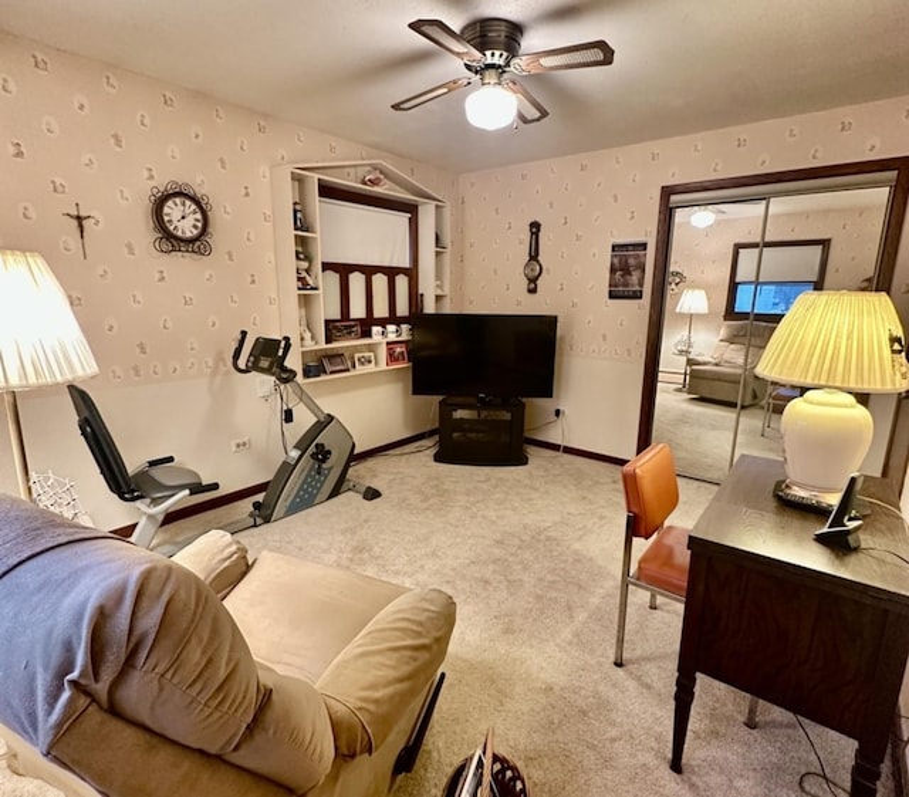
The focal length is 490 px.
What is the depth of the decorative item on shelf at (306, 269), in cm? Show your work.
Edges: (301, 249), (305, 290)
Real size ≈ 29.2 cm
Size in pixels = √((305 − 301)² + (290 − 249)²) = 41 px
Depth = focal length × real size / size in pixels = 490 × 29.2 / 41 = 349.0 cm
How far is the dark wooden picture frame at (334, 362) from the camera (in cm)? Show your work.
Edges: (321, 363), (350, 363)
Real size ≈ 22.1 cm
Size in pixels = 350 − 321 = 29 px
Depth = focal length × real size / size in pixels = 490 × 22.1 / 29 = 373.4 cm
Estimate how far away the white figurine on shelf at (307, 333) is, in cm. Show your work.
Edges: (303, 316), (308, 346)
Real size ≈ 21.3 cm
Size in pixels = √((308 − 303)² + (346 − 316)²) = 30 px
Depth = focal length × real size / size in pixels = 490 × 21.3 / 30 = 347.9 cm
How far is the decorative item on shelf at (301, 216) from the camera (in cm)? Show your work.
Edges: (294, 202), (304, 232)
Real size ≈ 21.0 cm
Size in pixels = √((304 − 294)² + (232 − 202)²) = 32 px
Depth = focal length × real size / size in pixels = 490 × 21.0 / 32 = 321.6 cm
